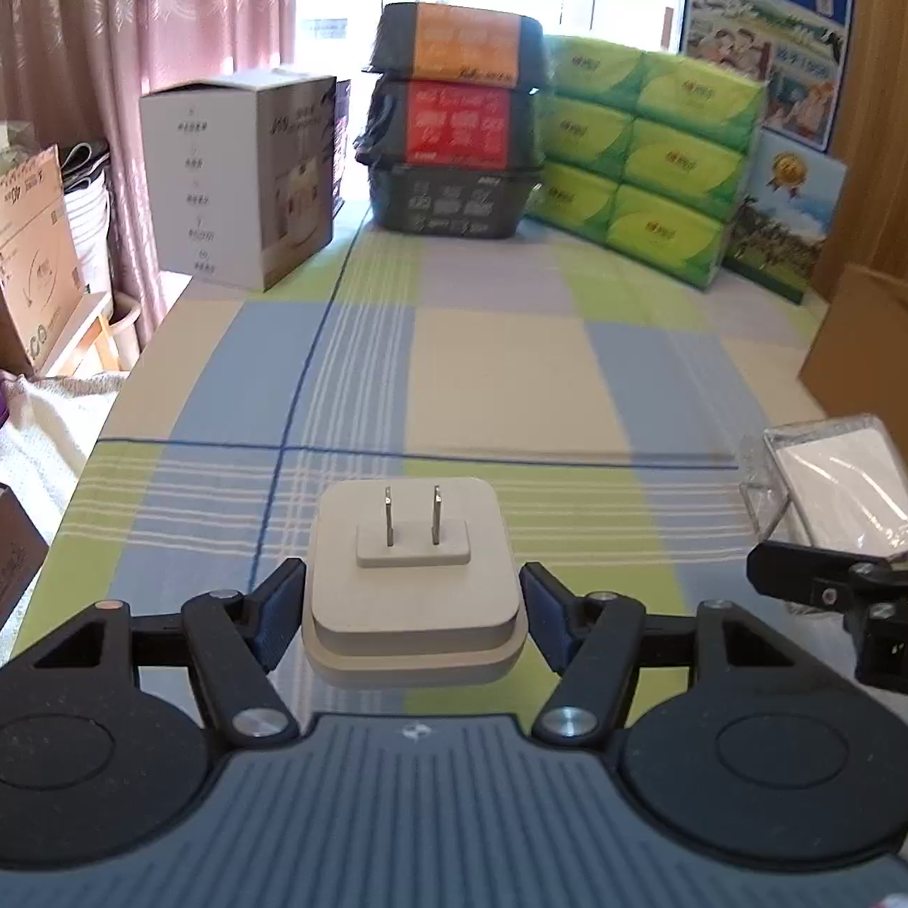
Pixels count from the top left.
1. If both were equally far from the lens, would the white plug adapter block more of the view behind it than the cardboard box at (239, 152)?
no
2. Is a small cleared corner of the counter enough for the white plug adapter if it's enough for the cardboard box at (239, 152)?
yes
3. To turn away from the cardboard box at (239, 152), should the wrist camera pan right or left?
right
